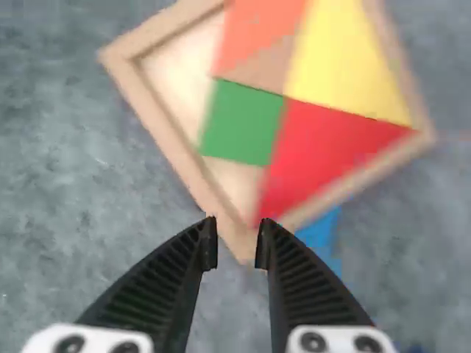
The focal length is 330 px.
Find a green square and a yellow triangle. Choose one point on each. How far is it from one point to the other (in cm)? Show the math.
Green square: pixel (243, 119), depth ≈ 16.0 cm
Yellow triangle: pixel (339, 71), depth ≈ 16.2 cm
Gap in the image plane ≈ 5.2 cm
Depth gap = 16.2 − 16.0 = 0.2 cm
Total distance = √(gap in the image plane² + depth gap²) = √(5.2² + 0.2²) = 5.2 cm
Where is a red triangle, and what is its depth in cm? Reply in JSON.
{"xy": [322, 143], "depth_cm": 16.6}
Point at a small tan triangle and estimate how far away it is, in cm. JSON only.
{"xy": [263, 71], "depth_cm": 15.8}
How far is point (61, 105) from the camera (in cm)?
15.7
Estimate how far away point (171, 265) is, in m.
0.101
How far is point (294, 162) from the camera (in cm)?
16.5
